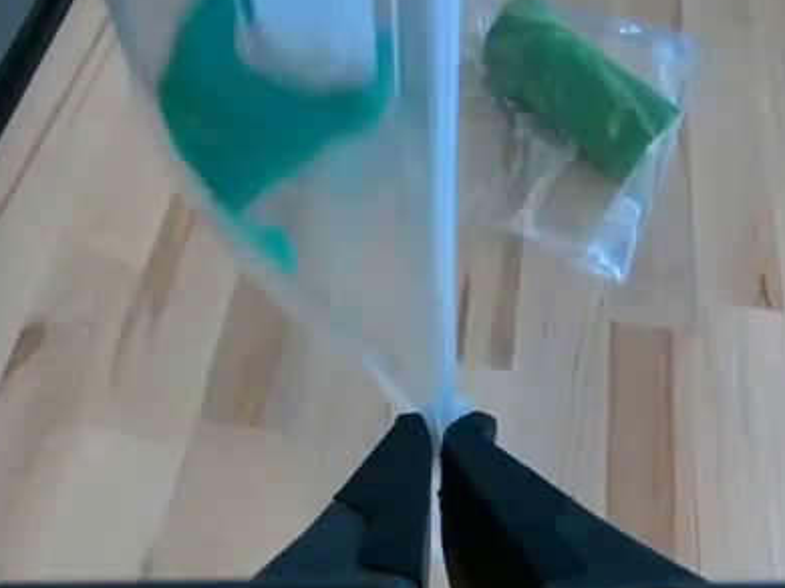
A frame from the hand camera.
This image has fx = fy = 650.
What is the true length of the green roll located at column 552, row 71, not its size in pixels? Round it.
Approx. 4 inches.

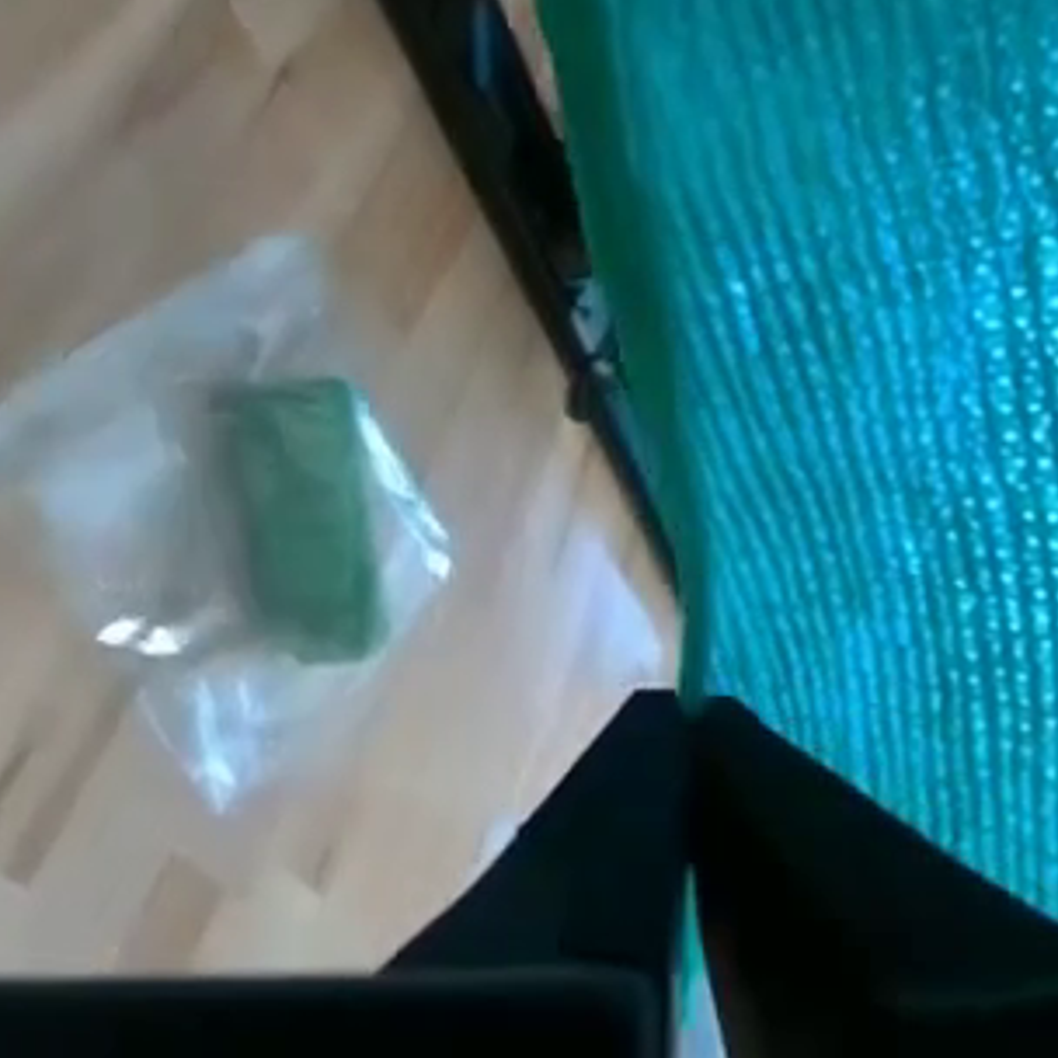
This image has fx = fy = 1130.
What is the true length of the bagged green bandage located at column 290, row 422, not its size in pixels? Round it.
Approx. 4 inches.

